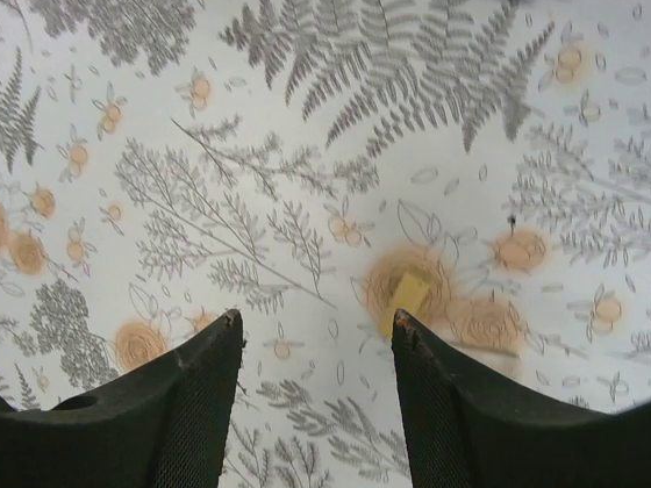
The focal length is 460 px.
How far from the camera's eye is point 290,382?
0.25 metres

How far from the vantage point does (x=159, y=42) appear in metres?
0.25

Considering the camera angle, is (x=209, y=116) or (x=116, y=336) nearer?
(x=209, y=116)

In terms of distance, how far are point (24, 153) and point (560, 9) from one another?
31.2cm

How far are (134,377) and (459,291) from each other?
0.545ft

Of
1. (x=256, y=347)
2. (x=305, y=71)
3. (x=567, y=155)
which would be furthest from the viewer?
(x=256, y=347)

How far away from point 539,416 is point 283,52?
214 millimetres

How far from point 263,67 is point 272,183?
0.06 meters

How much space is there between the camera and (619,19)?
7.41 inches

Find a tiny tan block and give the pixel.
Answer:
[403,303]

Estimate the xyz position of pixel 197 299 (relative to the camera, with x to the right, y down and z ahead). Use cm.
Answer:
(-7.5, 3.2, 26.6)

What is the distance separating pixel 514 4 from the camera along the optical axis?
19.9 cm

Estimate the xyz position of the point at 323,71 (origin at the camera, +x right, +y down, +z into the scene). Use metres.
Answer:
(-0.001, -0.085, 0.228)

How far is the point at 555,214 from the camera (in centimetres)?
20.3

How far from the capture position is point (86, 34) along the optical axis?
0.27 m

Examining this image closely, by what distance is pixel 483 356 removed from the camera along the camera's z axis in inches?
8.67

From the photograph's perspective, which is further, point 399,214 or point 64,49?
point 64,49

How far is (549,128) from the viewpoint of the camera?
20.0cm
